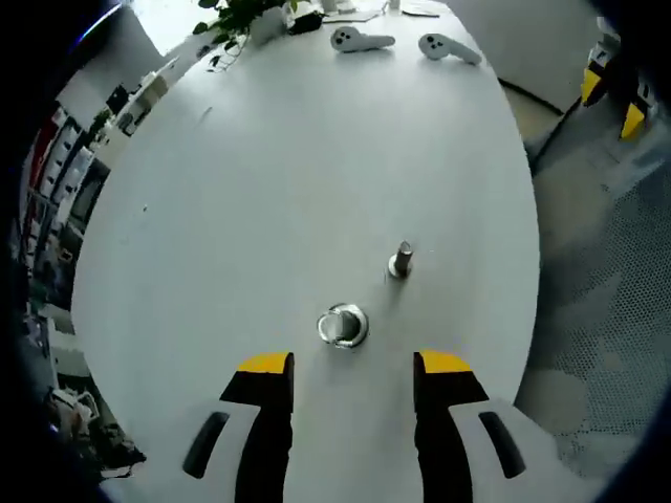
**Point <464, 287> to the threaded stud @ <401, 260>, how far?**
around 8.0 cm

**Is it the white round table @ <262, 189> or the threaded stud @ <401, 260> that's closer to the camera?**
the threaded stud

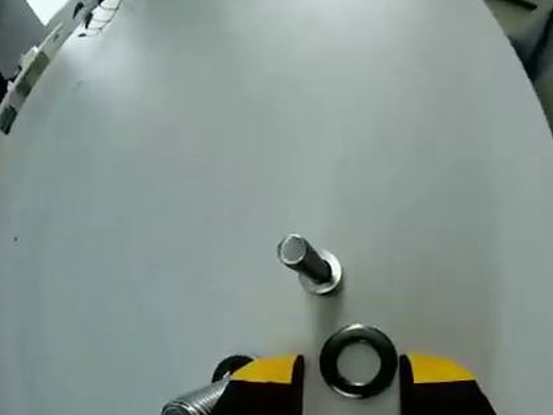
**Point <322, 218> to the white table @ <303, 108>, how far?**
around 7.8 cm

**Is it point <322, 218> or point <234, 66> that's closer to the camera?**
point <322, 218>

